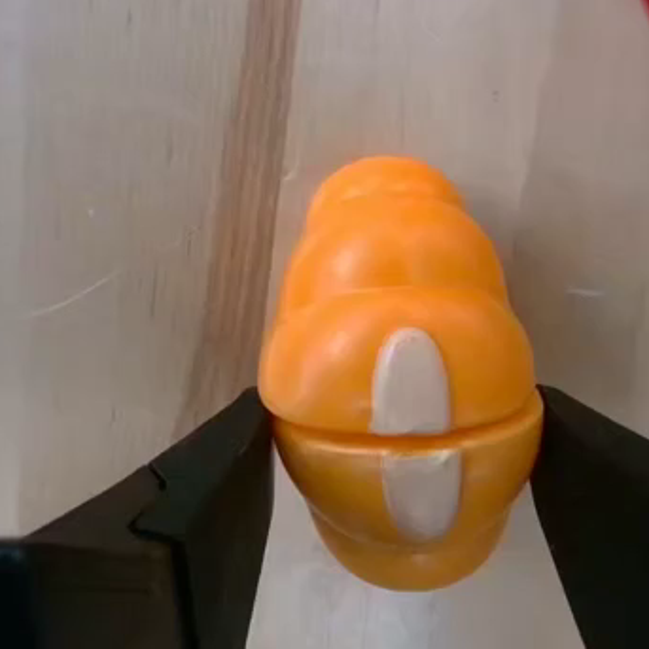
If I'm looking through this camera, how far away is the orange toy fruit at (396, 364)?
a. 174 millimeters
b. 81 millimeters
b. 81 millimeters
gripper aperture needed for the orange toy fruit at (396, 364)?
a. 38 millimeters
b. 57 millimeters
a. 38 millimeters
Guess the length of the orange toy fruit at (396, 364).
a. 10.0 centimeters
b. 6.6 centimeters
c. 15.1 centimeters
b. 6.6 centimeters
